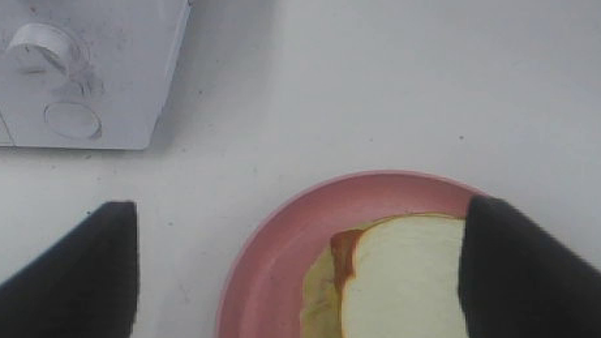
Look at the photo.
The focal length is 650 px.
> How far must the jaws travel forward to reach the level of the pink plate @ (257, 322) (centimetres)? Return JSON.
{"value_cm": 19.9}
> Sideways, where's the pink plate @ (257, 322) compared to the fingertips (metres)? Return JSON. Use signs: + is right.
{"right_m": -0.020}
